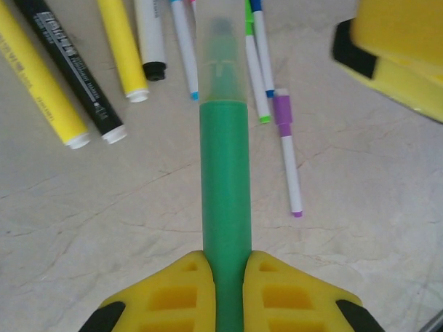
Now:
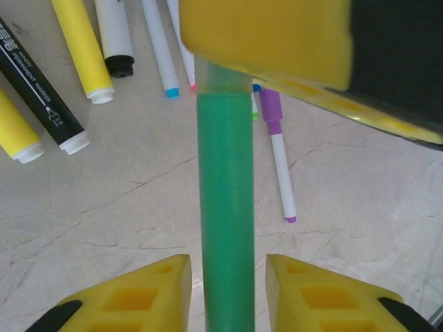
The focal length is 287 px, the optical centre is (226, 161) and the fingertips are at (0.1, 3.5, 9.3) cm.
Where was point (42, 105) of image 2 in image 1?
[91, 101]
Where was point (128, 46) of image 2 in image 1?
[161, 55]
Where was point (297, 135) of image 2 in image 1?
[306, 138]
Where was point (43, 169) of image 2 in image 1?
[88, 155]
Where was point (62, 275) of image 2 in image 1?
[98, 247]
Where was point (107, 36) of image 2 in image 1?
[145, 45]
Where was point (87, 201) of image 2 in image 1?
[122, 185]
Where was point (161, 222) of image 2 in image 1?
[182, 208]
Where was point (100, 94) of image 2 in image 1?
[137, 94]
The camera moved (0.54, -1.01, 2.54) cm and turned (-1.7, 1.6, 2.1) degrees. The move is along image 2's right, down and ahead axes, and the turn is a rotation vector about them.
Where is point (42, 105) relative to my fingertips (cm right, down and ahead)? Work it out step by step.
Same point in image 1: (91, 101)
Lens distortion: small
With the camera's turn undone = (91, 101) rotated by (1.7, -1.6, -2.1) degrees = (78, 96)
Disparity in x = 78 - 42 = 36 px
Pixels from centre = 78 - 226 = -148 px
Depth = (focal length * move right - pixels from centre * move ahead) / disparity = (287 * 0.54 - (-148) * 2.54) / 36 = (154.98 - (-375.92)) / 36 = 530.9 / 36 = 14.7 cm
Right of the camera = (x - centre x) * depth / focal length = (42 - 226) * 14.7 / 287 = -9.4 cm
Down from the camera = (y - centre y) * depth / focal length = (105 - 161) * 14.7 / 287 = -2.9 cm
From the fingertips = (right, down, depth) - fingertips = (-9.4, -2.9, 14.7) - (0.1, 3.5, 9.3) = (-9.5, -6.4, 5.4) cm
If I closed now, would that point be between the fingertips? no
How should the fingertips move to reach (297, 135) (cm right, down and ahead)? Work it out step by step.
Same point in image 1: (306, 138)
Lens distortion: small
With the camera's turn undone = (306, 138) rotated by (1.7, -1.6, -2.1) degrees = (297, 127)
Disparity in y = 127 - 135 = -8 px, too small to triangulate
Estimated depth ~ 24.6 cm
Right of the camera = (x - centre x) * depth / focal length = (297 - 226) * 24.6 / 287 = 6.1 cm
Down from the camera = (y - centre y) * depth / focal length = (135 - 161) * 24.6 / 287 = -2.2 cm
From the fingertips = (right, down, depth) - fingertips = (6.1, -2.2, 24.6) - (0.1, 3.5, 9.3) = (6.0, -5.7, 15.3) cm
If I closed now, would that point be between the fingertips? no
